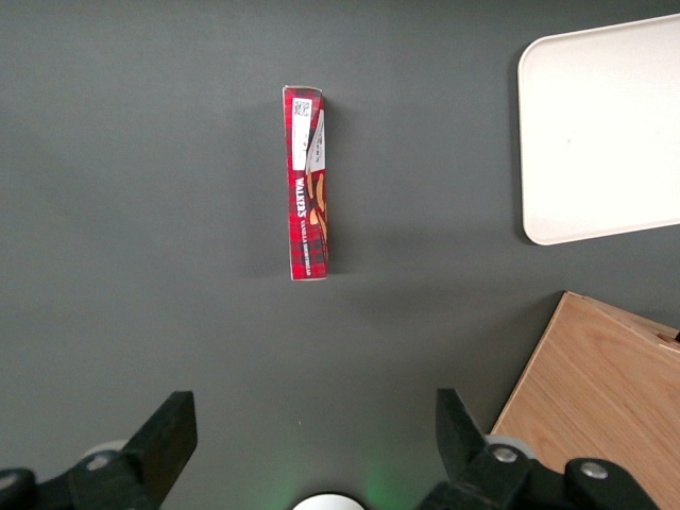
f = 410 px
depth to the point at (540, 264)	59.4 cm
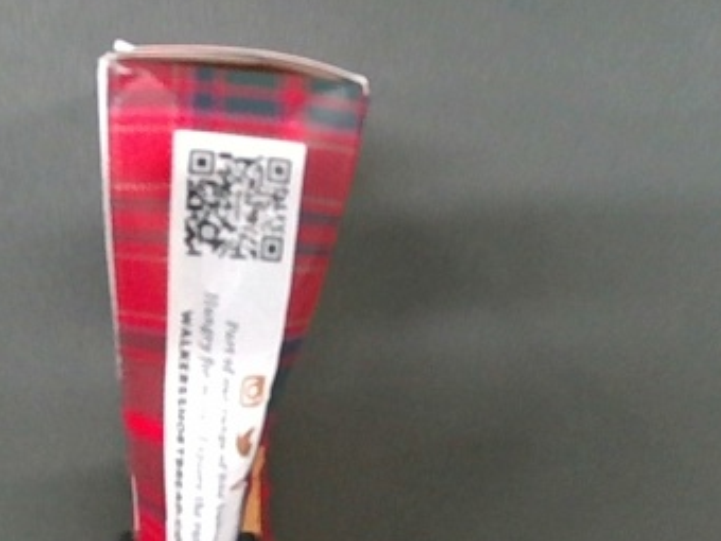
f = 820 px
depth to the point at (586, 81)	24.0 cm
